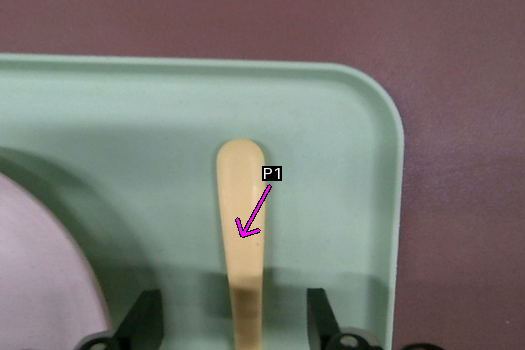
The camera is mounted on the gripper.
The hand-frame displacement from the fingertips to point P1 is 0.4 centimeters right, 3.0 centimeters up and 0.6 centimeters forward.
